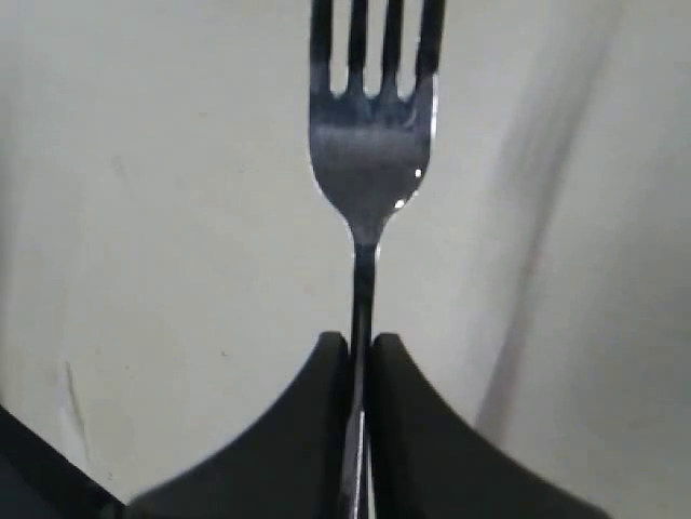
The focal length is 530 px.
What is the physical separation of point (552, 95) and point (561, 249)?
0.050 metres

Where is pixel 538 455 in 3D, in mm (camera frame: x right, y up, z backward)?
(66, -74, -183)

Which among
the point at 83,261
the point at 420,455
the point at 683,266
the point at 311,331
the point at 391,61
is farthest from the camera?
the point at 83,261

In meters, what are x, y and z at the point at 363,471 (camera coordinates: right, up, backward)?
(0.004, -0.046, -0.107)

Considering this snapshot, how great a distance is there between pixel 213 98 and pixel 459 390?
0.531 ft

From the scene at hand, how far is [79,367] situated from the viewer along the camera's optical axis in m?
0.296

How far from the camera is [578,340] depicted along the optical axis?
175mm

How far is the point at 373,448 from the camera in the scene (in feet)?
0.281

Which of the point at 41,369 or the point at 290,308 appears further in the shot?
the point at 41,369

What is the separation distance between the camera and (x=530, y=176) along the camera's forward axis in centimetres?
17.9

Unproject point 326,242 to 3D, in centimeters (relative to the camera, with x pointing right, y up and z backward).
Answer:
(-0.7, -0.2, -21.8)

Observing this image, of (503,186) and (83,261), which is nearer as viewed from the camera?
(503,186)

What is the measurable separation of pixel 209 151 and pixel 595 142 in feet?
0.521

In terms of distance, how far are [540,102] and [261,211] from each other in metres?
0.119

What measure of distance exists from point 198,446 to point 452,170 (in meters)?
0.178

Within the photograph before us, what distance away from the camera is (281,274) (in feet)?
0.751

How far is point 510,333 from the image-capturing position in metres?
0.185

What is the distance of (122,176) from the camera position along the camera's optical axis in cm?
27.0

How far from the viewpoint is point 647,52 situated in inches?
6.39

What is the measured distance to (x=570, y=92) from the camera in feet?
0.565

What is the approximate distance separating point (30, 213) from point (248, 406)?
0.176m

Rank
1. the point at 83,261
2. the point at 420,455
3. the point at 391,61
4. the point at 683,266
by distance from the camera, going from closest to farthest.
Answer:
the point at 420,455 < the point at 391,61 < the point at 683,266 < the point at 83,261

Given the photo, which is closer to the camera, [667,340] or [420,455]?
[420,455]
